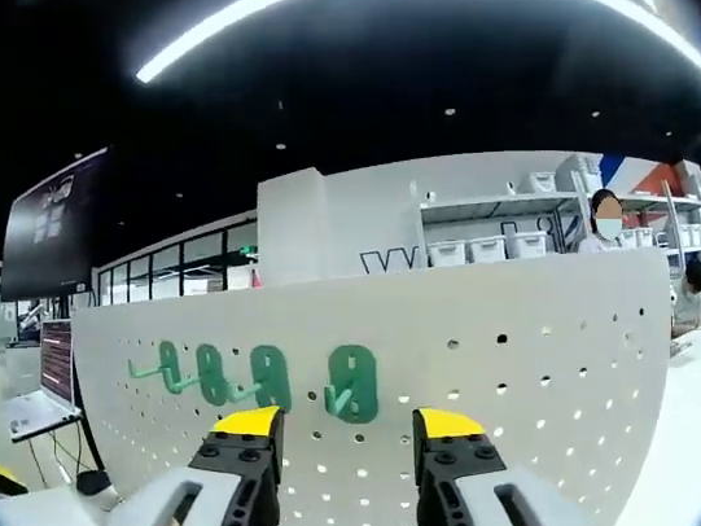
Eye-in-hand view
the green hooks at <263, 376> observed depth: 0.15m
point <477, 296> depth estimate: 0.12m
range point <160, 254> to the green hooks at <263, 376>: 5.30m
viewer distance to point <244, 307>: 0.16m
